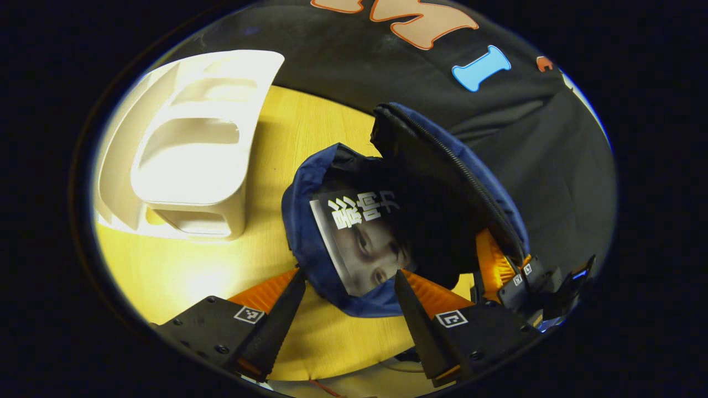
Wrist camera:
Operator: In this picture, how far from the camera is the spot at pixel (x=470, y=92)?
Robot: I'd estimate 0.311 meters.
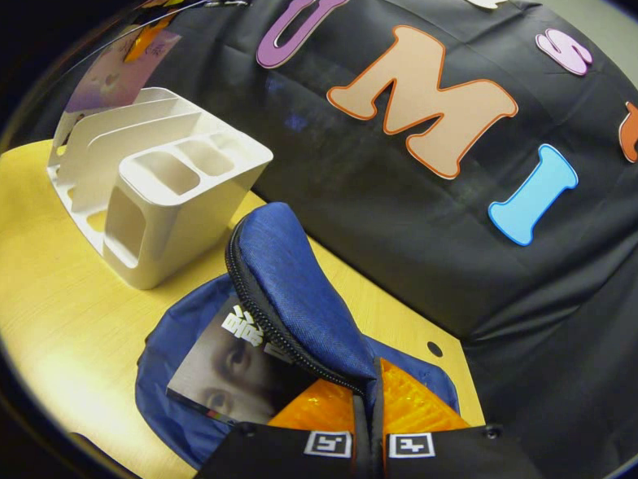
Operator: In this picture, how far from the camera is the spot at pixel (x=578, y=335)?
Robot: I'd estimate 0.420 meters.
